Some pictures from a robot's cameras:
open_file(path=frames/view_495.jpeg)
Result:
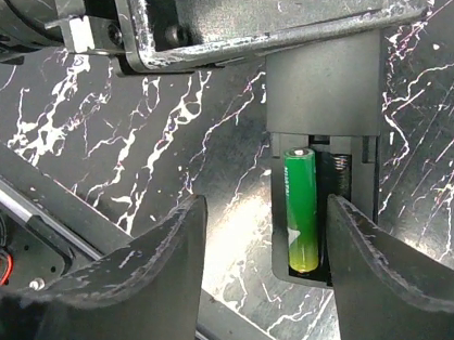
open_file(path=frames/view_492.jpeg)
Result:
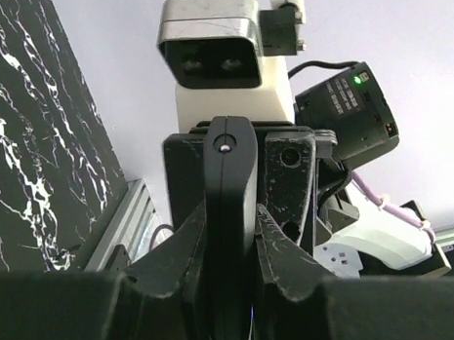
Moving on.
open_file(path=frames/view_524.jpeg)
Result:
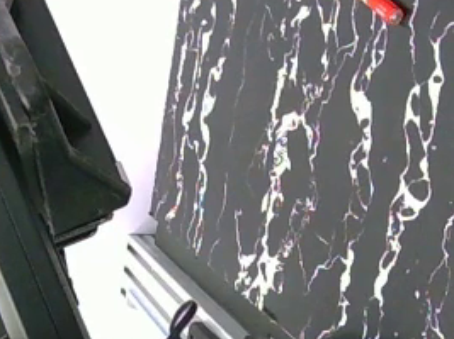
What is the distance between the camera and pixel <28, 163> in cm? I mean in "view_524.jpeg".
Approx. 10.9 cm
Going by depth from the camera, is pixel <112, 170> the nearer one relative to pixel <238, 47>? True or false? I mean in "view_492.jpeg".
False
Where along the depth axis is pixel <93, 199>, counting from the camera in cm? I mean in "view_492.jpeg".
Approx. 54.9 cm
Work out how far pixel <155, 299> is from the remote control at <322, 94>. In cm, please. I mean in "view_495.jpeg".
Approx. 8.1 cm
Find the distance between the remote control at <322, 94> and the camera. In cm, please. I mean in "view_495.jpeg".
Approx. 13.2 cm
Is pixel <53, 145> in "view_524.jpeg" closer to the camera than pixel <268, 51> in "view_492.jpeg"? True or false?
True
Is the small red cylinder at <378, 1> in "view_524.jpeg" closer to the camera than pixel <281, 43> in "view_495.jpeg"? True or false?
False
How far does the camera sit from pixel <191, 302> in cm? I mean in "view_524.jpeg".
Approx. 61.5 cm
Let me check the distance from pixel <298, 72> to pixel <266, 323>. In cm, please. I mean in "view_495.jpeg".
Approx. 28.7 cm
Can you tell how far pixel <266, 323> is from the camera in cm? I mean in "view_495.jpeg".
Approx. 36.9 cm
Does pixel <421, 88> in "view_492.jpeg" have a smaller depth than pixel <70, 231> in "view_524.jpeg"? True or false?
False
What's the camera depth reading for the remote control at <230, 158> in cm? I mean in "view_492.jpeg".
Approx. 9.0 cm
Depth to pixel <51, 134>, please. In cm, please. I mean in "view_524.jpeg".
Approx. 10.6 cm
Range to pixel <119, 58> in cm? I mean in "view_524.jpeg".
Approx. 72.8 cm
